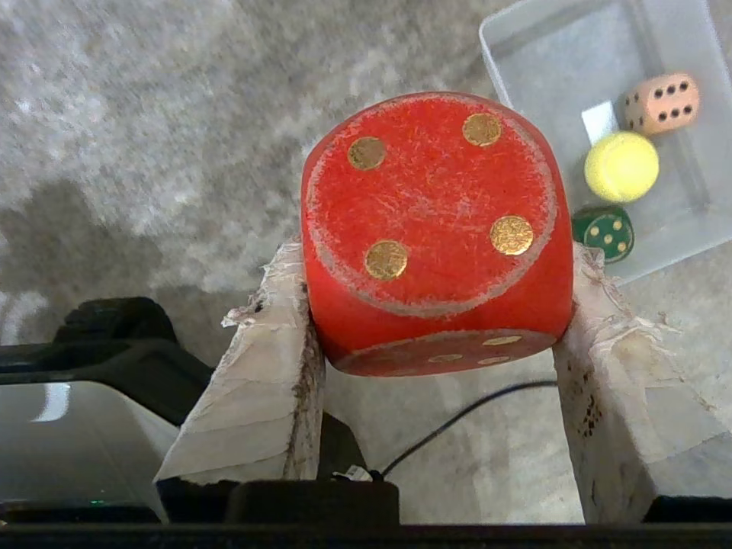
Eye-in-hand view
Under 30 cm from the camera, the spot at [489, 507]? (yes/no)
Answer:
no
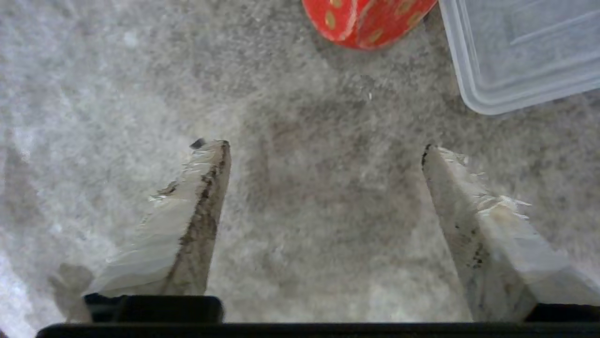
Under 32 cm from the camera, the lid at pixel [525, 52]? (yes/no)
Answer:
yes
